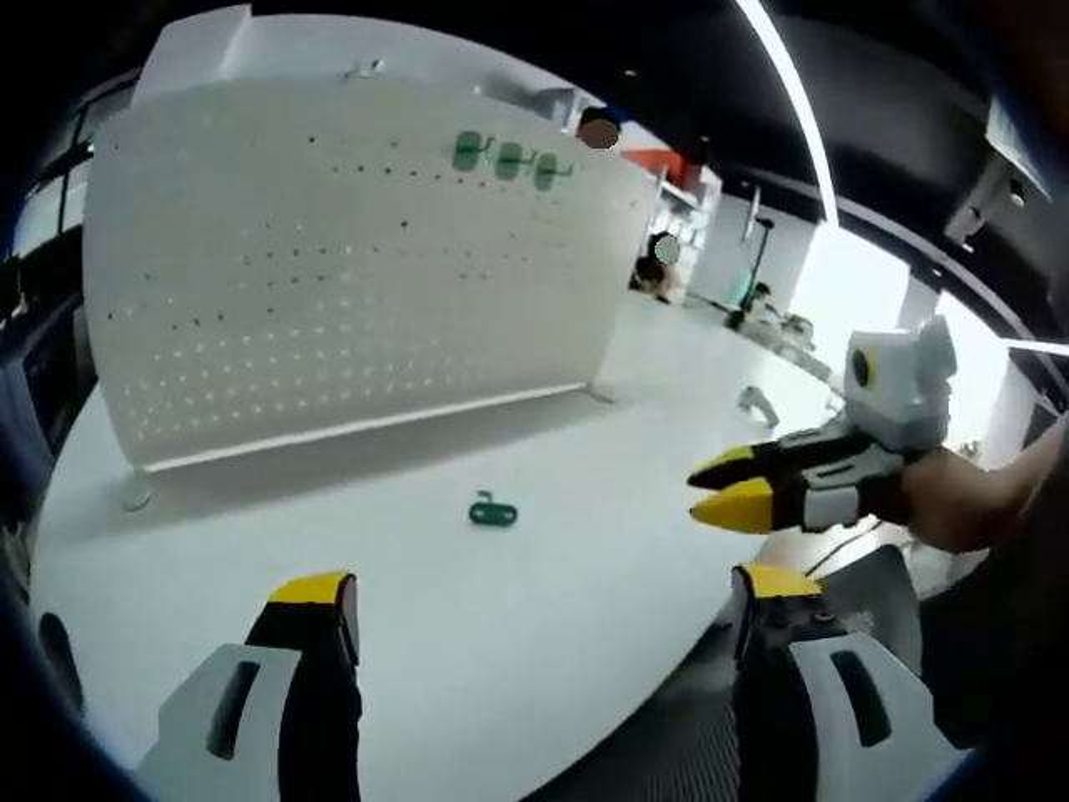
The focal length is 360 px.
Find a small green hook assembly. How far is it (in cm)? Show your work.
Pixel: (485, 513)
Edge pixels: (475, 504), (510, 523)
Apparent span = √((510 - 475)² + (523 - 504)²) = 40 px
Physical span ≈ 3.6 cm
Distance from the camera = focal length × physical span / apparent span = 360 × 3.6 / 40 = 32.4 cm
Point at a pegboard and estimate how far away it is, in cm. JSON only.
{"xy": [303, 274], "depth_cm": 25.1}
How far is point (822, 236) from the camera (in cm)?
347.5
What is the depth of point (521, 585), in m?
0.263
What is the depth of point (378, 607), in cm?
21.3
